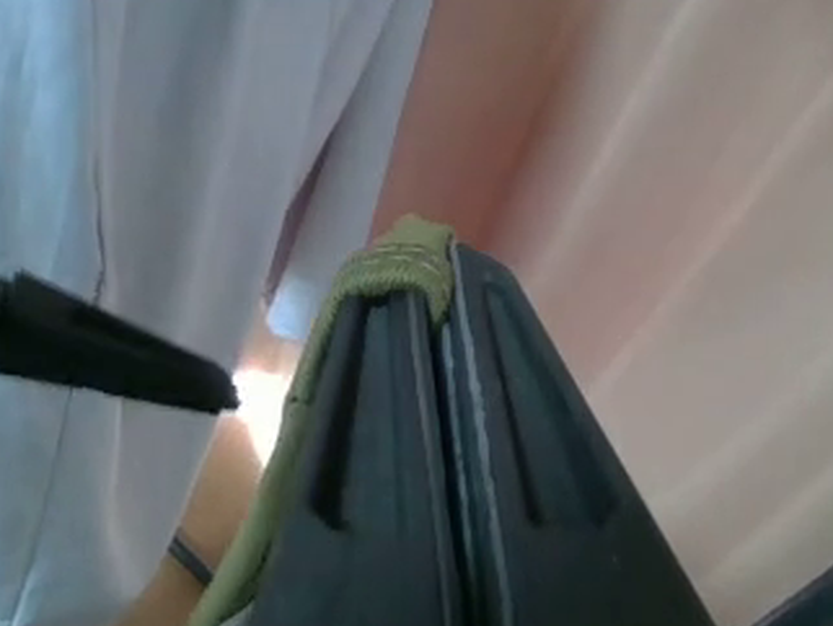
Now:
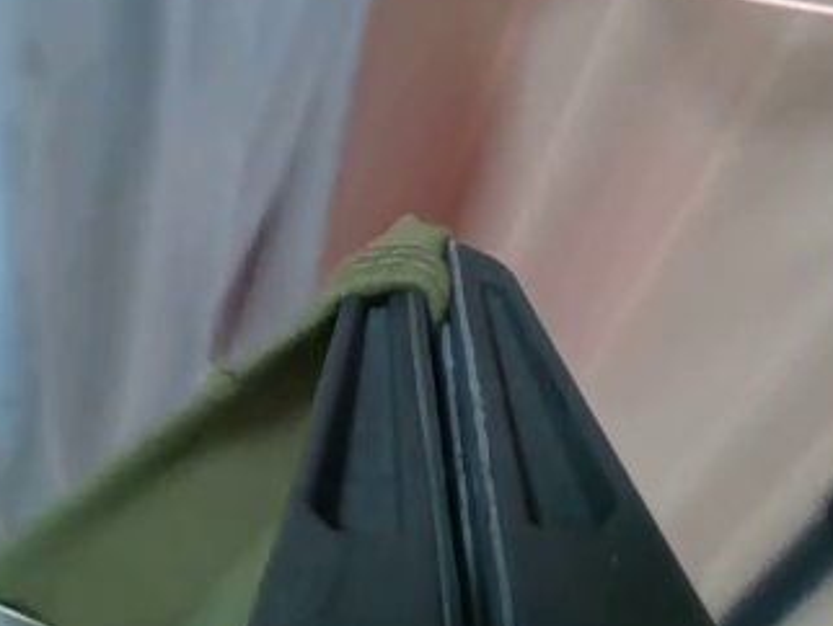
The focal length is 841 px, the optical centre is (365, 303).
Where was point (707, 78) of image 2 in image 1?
out of view
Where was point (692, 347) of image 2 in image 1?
[779, 296]
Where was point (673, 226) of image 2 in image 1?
[775, 162]
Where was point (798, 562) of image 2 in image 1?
out of view
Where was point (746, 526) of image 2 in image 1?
[815, 487]
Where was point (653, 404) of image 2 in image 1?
[728, 354]
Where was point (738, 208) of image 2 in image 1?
out of view
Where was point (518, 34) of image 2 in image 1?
out of view
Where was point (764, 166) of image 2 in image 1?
out of view
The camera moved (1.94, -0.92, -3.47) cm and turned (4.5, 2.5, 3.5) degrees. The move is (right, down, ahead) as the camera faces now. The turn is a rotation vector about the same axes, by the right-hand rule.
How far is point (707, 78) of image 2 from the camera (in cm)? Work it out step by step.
Same point in image 1: out of view, so can't triangulate
Depth ≈ 55.4 cm
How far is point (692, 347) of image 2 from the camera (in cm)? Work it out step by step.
Same point in image 1: (779, 296)
Lens distortion: small
With the camera's turn undone = (779, 296) rotated by (-4.5, -2.5, -3.5) degrees = (736, 338)
Parallax in x = 736 - 692 = 44 px
Pixels from centre = 736 - 365 = 371 px
Depth = (focal length * move right - pixels from centre * move ahead) / parallax = (841 * 1.94 - 371 * (-3.47)) / 44 = (1631.54 - (-1287.37)) / 44 = 2918.91 / 44 = 66.3 cm
